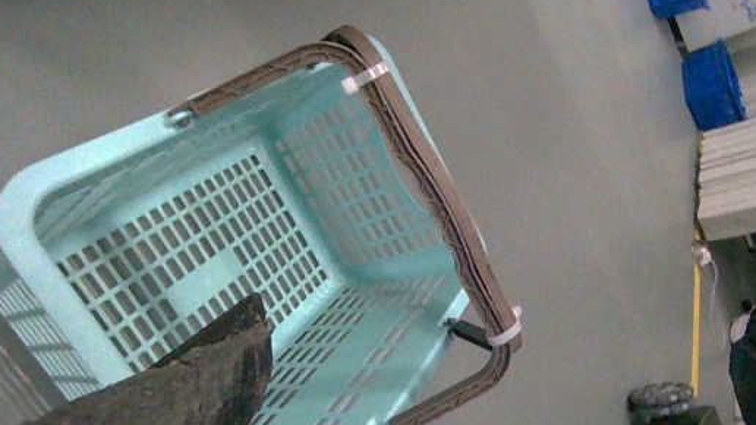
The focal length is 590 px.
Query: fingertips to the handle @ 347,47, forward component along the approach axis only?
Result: roughly 30.8 cm
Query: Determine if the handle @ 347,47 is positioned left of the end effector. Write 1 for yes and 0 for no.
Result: 1
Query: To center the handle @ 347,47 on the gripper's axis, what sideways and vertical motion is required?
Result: left by 8.0 cm, down by 3.6 cm
